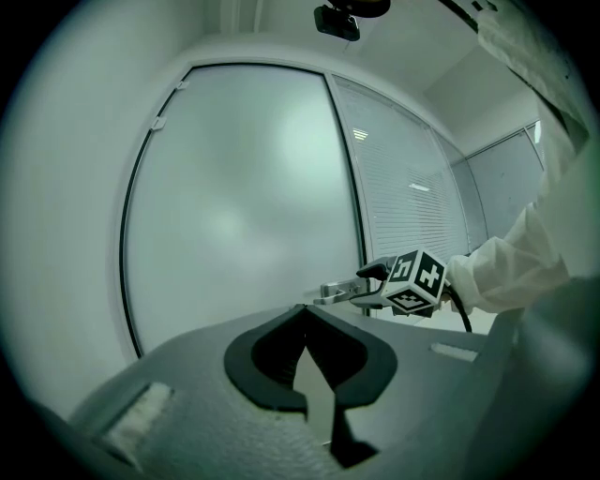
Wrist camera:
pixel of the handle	(333, 292)
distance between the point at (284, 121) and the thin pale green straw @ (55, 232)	Thin pale green straw not found
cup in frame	NO
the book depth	Can't see any book
